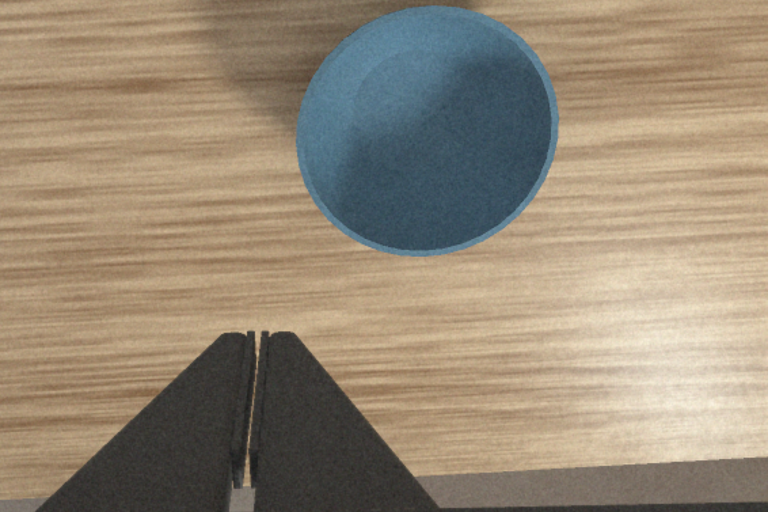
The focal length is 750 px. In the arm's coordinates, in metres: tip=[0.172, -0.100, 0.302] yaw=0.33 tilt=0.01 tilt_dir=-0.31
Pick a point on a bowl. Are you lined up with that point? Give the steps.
Bowl: pixel (426, 131)
Where the gripper would land: (288, 44)
Gap right in the image ~ 0.063 m
Gap up in the image ~ -0.038 m
Image right, in the arm's axes = (cos(yaw), sin(yaw)) = (cos(0.33), sin(0.33)) = (0.946, 0.324)
Image up, in the arm's axes = (-sin(yaw), cos(yaw)) = (-0.324, 0.946)
Move = gap right * image right + gap up * image up = 0.063 * (0.946, 0.324) + (-0.038) * (-0.324, 0.946) = (0.072, -0.016) m
New position = tip + move = (0.172, -0.100) + (0.072, -0.016) = (0.244, -0.116) m
Length of the move = sqrt(0.072**2 + (-0.016)**2) = 0.074 m
Lined up (within 0.02 m)? 0.074 >= 0.02, so no
